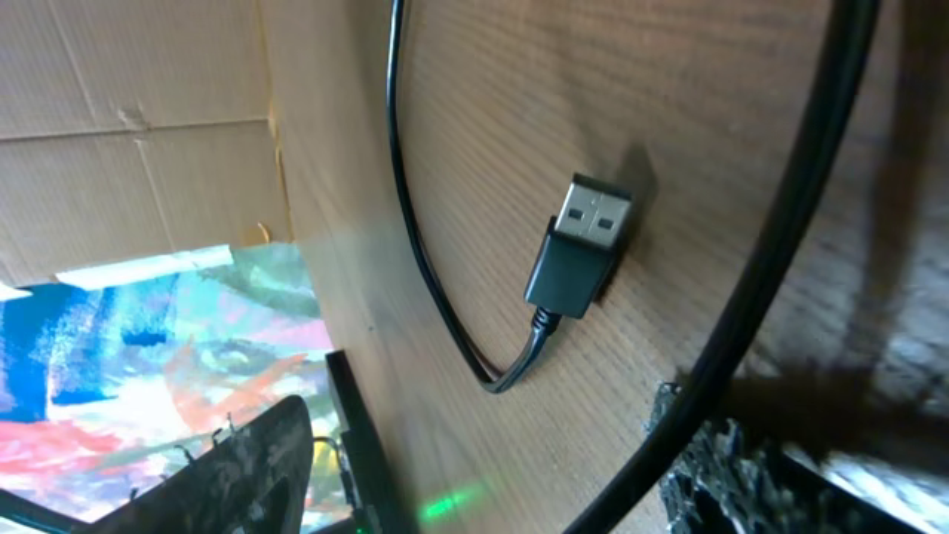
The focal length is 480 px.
From the tips of the fingers, how far is it to the USB plug (millimetres)? Answer: 43 mm
